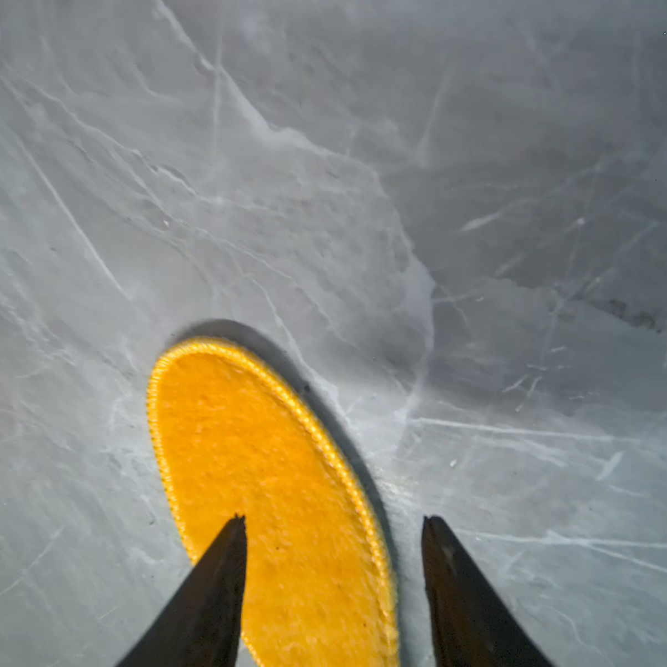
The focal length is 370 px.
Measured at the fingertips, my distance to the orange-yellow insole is six centimetres.
